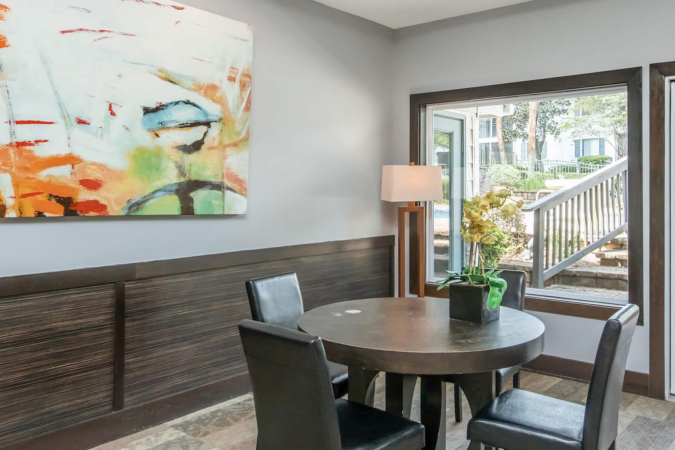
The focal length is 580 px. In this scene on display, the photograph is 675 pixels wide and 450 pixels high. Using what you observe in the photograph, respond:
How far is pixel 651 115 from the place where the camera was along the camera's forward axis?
3.63 m

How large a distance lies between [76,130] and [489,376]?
7.22ft

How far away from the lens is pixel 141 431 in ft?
10.3

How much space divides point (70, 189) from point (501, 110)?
123 inches

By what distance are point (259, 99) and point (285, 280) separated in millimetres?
1374

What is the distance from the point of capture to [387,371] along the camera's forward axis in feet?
6.73

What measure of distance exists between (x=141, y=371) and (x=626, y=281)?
3.10 meters

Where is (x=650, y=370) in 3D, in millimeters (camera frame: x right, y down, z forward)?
(1986, 926, 3629)

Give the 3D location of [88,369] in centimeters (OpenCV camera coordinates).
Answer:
(-125, 73, 295)

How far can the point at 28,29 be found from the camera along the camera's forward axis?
2.66 metres

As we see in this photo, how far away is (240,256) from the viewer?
3681mm

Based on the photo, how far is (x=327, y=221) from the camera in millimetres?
4339

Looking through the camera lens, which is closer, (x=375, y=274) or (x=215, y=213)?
(x=215, y=213)

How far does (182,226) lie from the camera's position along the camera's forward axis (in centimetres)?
339

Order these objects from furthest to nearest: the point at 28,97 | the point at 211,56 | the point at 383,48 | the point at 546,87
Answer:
the point at 383,48 > the point at 546,87 > the point at 211,56 > the point at 28,97

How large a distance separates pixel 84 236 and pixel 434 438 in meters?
1.94

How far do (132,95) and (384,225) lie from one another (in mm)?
2434

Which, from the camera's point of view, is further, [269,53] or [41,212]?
[269,53]

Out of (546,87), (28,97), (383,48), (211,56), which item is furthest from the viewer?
(383,48)

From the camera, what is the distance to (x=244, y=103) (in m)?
3.64

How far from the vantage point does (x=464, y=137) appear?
4788 mm

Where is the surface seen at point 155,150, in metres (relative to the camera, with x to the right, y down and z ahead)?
(-0.98, -0.40, 3.18)

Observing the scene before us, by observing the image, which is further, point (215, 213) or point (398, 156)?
point (398, 156)
